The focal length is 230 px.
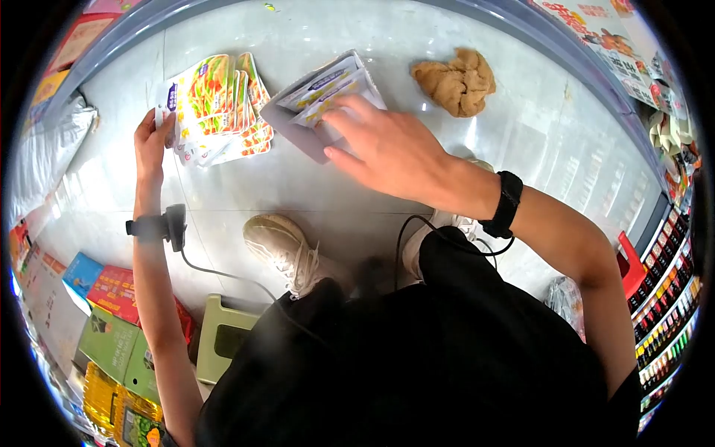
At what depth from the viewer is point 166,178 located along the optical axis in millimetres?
355

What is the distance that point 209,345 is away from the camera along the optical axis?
465 millimetres

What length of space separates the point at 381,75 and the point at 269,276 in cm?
51.0

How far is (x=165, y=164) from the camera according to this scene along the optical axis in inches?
13.20

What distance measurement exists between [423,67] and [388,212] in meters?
0.272

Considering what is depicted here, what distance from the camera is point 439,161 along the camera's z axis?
20.2 cm

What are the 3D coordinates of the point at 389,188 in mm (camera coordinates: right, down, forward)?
(28, -35, 216)

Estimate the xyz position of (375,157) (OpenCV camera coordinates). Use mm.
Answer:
(14, -60, 200)

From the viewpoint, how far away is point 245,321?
1.754ft

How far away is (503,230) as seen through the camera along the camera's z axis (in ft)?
0.632

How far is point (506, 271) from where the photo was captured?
61.2 centimetres

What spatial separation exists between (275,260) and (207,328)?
384 millimetres

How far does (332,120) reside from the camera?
214 mm

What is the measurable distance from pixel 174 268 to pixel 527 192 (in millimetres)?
825

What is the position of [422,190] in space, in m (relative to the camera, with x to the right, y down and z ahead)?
(0.058, -0.031, 0.207)

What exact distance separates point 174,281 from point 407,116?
79.5 centimetres

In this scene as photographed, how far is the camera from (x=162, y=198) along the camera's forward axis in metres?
0.384

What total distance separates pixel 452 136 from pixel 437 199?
0.211m
